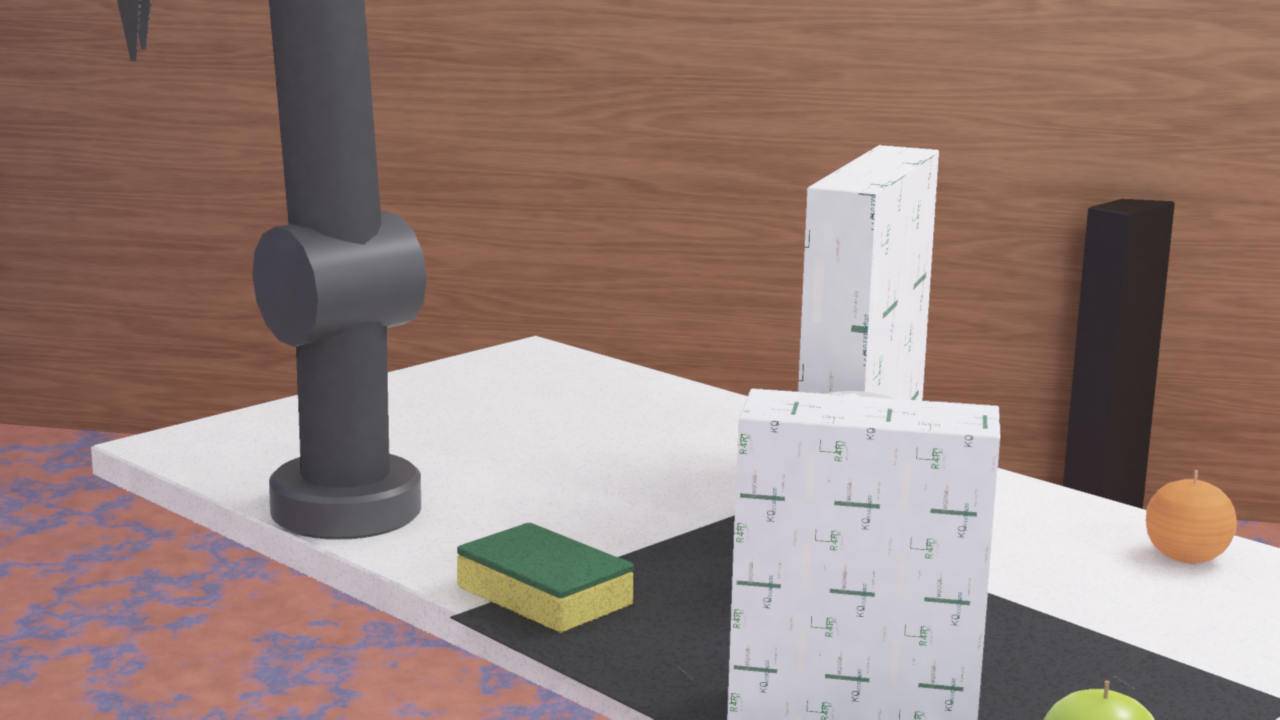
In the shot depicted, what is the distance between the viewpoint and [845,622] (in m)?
1.050

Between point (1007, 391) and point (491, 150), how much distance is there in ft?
4.108

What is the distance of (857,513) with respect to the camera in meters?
1.031

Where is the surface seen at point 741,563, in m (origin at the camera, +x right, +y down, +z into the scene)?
(0.060, 0.121, 1.052)

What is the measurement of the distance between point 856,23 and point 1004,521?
243.0cm

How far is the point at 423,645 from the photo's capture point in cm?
318.4

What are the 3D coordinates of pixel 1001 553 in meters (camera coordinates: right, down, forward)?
(0.280, 0.150, 1.373)

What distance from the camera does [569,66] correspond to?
3846 mm

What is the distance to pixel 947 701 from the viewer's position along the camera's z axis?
105.3 centimetres

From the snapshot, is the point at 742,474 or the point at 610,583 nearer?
the point at 742,474

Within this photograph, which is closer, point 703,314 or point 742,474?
point 742,474

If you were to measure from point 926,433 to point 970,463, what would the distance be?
0.100ft

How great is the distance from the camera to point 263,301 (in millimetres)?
1368

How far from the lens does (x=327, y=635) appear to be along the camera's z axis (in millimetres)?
3216

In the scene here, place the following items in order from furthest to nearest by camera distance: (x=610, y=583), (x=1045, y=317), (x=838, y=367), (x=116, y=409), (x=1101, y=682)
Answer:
(x=116, y=409) > (x=1045, y=317) > (x=838, y=367) > (x=610, y=583) > (x=1101, y=682)

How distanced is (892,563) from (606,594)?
27.0cm

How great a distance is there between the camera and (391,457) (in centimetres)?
145.5
